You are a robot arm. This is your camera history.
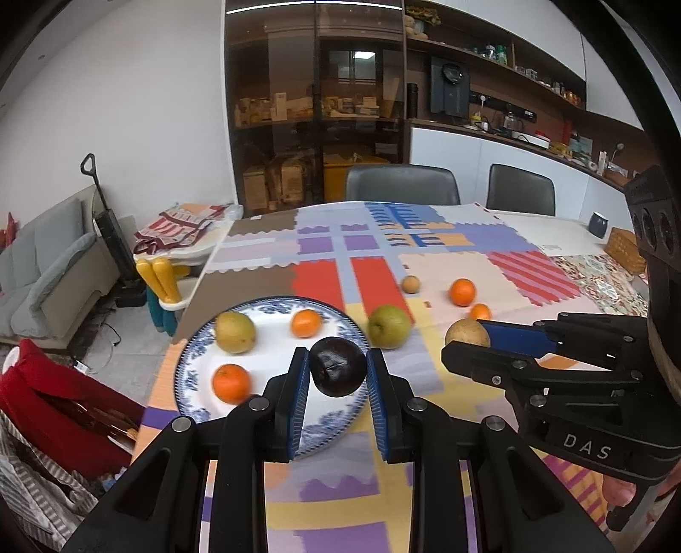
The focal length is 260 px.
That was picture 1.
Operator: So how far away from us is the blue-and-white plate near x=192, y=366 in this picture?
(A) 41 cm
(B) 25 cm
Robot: (B)
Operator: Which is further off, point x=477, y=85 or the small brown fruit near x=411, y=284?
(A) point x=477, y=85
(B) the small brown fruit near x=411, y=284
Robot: (A)
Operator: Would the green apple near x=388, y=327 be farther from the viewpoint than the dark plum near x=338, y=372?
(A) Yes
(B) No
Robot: (A)
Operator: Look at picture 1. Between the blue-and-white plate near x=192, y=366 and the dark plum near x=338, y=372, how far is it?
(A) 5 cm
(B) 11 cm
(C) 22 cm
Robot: (C)
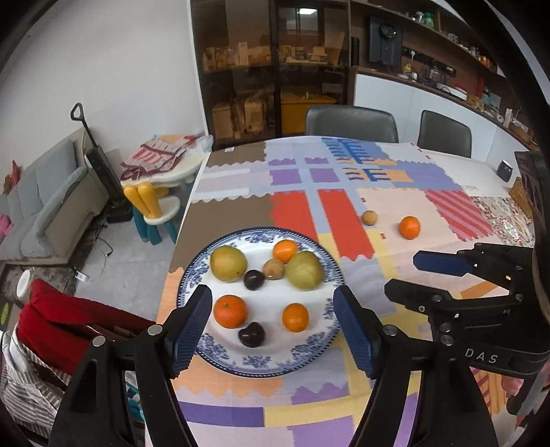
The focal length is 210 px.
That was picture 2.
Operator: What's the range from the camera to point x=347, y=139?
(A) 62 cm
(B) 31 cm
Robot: (A)
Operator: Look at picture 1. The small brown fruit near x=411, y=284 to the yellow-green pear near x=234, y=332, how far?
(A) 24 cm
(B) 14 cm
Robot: (A)
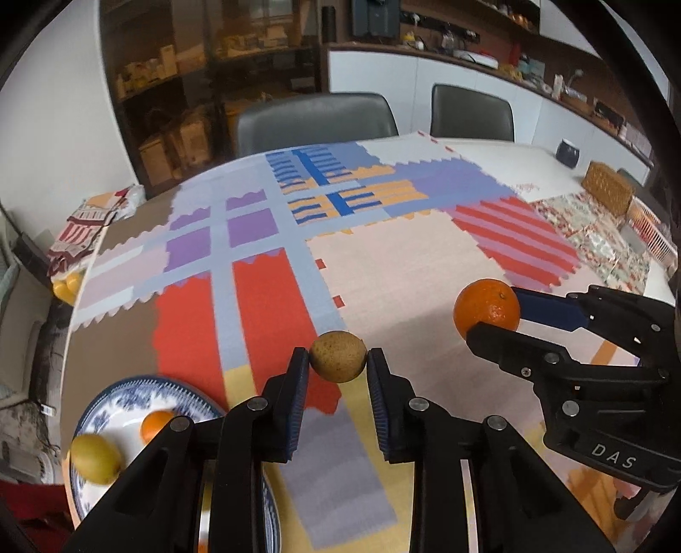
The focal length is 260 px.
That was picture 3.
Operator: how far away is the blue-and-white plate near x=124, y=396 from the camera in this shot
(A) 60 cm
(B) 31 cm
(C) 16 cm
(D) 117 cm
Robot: (C)
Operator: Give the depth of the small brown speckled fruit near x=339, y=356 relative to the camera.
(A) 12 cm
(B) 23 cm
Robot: (A)
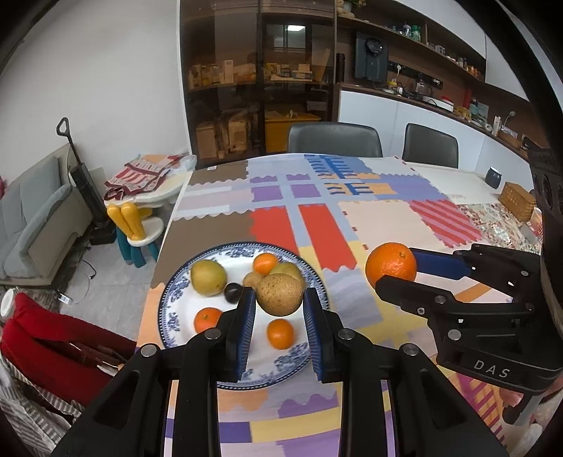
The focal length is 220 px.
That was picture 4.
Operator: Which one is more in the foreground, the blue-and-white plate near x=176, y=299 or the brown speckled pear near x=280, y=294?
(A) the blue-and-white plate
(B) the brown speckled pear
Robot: (B)
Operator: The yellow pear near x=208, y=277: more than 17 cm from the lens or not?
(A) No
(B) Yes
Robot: (B)
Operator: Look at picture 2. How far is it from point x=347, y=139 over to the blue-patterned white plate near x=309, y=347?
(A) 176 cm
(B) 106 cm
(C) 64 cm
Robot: (C)
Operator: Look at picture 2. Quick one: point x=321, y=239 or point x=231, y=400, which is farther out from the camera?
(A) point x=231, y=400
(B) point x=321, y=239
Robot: (B)
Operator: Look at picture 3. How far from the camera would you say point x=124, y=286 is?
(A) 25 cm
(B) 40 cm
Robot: (A)
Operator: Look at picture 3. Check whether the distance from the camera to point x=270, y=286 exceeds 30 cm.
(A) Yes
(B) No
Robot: (B)
